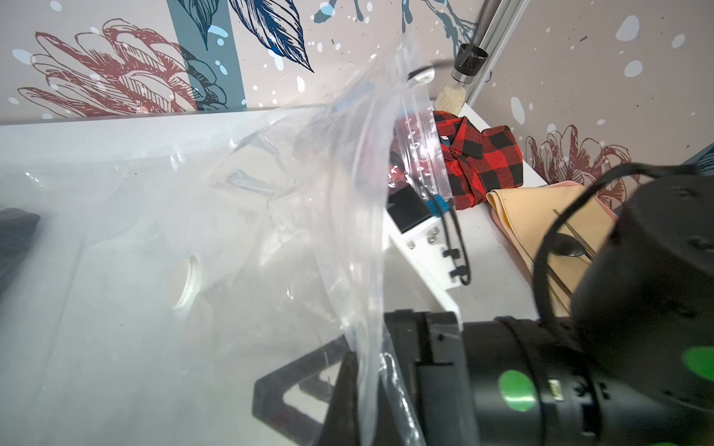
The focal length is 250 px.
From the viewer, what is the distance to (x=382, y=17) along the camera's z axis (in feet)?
1.65

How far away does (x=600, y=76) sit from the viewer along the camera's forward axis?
45.6cm

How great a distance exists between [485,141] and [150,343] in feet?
1.87

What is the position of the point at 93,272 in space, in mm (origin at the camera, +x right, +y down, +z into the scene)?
(-277, 48, 263)

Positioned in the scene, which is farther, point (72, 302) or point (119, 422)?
point (72, 302)

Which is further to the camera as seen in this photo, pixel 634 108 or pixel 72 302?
pixel 634 108

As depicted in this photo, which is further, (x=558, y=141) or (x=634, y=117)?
(x=558, y=141)

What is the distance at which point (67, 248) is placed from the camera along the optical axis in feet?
0.89

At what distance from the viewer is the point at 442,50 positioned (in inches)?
24.08

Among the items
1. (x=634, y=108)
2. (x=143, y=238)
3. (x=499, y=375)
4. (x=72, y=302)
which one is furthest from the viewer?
(x=634, y=108)

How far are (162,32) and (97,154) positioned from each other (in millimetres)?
200

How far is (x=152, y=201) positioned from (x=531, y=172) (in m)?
0.67

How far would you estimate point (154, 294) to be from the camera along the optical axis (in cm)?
26.3

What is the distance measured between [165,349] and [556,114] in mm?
749

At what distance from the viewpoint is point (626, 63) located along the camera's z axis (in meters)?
0.42

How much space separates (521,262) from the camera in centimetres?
38.8

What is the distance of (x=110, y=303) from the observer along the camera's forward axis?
0.821 feet

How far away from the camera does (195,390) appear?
0.23 m

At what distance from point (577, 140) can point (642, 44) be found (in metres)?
0.16

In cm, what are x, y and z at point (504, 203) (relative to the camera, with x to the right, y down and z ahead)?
(24.5, -3.1, 41.8)

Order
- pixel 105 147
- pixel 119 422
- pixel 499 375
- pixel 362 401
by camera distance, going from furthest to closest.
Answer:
pixel 105 147 > pixel 119 422 > pixel 499 375 > pixel 362 401

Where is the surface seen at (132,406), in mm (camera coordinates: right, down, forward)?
(-189, 145, 213)

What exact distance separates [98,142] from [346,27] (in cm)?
45.4
